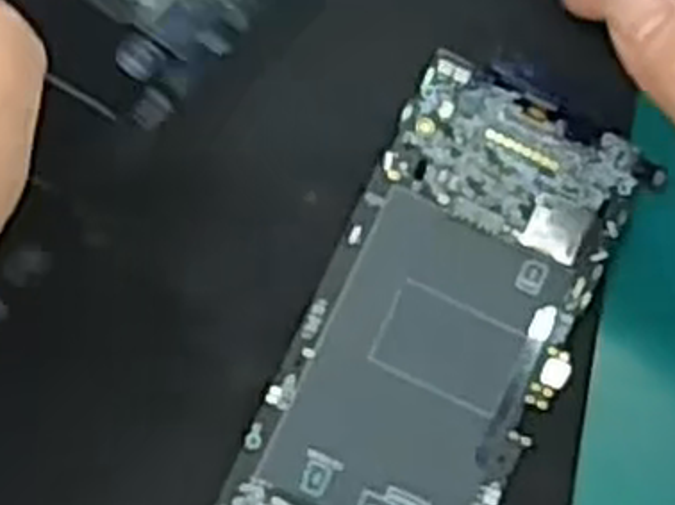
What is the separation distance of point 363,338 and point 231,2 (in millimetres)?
103

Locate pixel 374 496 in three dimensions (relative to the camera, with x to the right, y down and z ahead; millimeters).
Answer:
(10, 69, 377)

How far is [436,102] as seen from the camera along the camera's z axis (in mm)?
382

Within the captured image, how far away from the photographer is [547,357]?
0.383 metres

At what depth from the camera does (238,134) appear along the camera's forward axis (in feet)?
1.266

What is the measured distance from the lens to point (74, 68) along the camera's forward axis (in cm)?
33.0

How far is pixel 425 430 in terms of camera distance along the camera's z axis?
37.9 cm

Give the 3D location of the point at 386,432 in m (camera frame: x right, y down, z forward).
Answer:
(0.014, 0.051, 0.379)

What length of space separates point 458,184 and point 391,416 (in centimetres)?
6.9

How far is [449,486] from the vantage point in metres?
0.378

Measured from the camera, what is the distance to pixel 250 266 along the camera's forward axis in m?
0.387

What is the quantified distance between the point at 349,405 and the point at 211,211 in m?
0.069

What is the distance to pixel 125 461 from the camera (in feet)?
1.241

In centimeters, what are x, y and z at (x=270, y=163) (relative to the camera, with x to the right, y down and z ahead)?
(-1.9, -2.6, 38.7)

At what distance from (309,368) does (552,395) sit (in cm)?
7.1

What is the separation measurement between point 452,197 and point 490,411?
0.063 metres

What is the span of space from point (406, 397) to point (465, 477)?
0.094ft

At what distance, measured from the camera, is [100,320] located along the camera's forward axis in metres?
0.379
